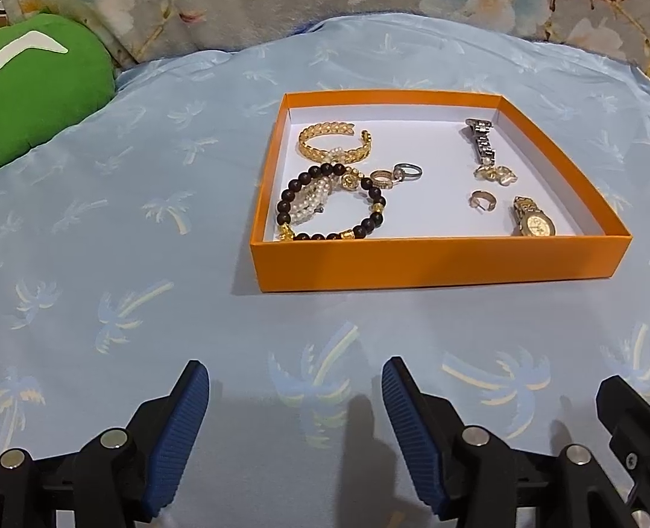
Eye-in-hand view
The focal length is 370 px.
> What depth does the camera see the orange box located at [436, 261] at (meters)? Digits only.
0.169
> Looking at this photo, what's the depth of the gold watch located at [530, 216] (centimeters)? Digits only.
19.7
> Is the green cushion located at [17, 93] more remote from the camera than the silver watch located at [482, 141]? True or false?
true
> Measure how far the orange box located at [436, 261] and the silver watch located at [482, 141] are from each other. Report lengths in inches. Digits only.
6.5
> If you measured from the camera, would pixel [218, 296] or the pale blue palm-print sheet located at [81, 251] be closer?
pixel [218, 296]
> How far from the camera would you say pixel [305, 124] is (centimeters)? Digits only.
32.1
